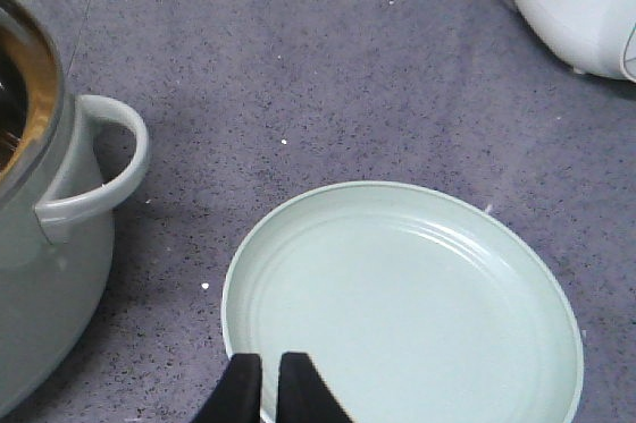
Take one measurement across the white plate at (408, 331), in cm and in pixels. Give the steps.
True size ≈ 19.5 cm
Endpoints: (234, 258), (577, 403)
Size in the image = √((577 - 234)² + (403 - 258)²) = 372 px
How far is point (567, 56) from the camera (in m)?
0.50
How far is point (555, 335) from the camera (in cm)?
31.6
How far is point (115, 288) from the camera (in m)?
0.35
